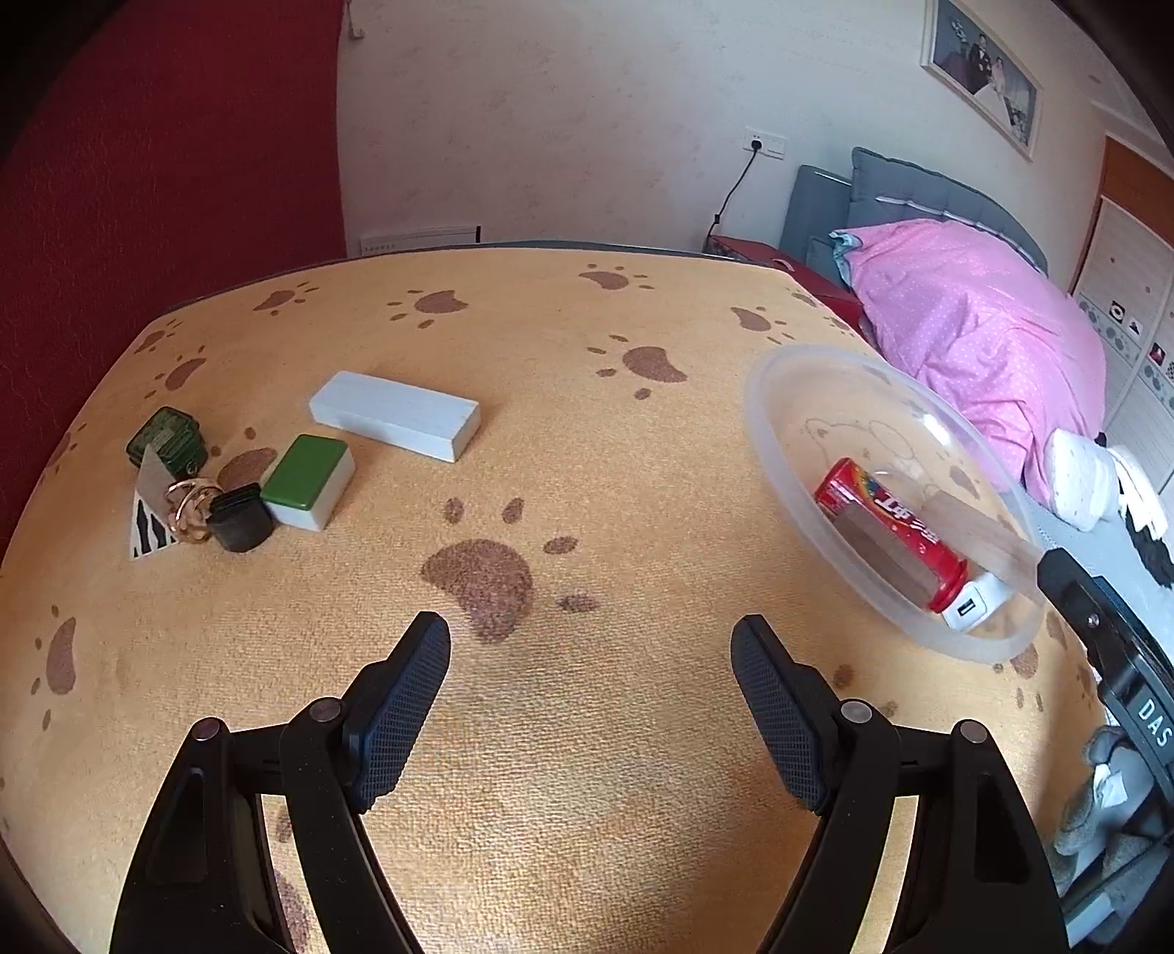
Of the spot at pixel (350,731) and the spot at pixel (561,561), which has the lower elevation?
the spot at pixel (561,561)

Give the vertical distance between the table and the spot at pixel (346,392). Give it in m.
0.015 m

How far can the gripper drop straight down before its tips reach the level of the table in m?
0.030 m

